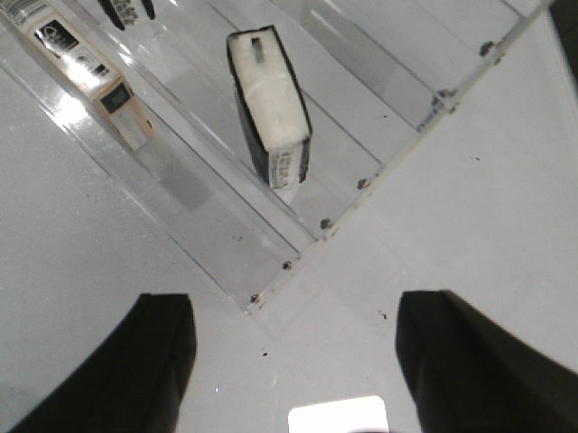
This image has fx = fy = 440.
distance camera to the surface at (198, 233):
0.32m
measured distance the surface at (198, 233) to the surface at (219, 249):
0.02m
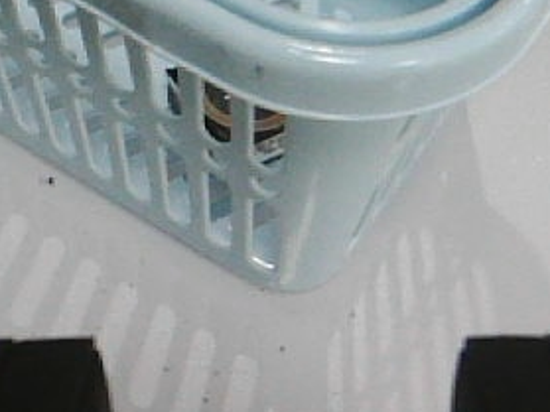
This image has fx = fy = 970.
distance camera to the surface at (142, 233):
0.41m
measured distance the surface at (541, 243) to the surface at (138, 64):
0.21m
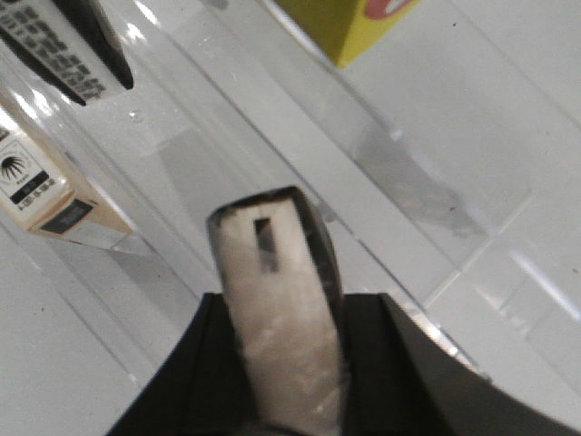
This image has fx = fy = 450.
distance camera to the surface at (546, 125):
0.28m
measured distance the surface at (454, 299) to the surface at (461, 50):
0.15m
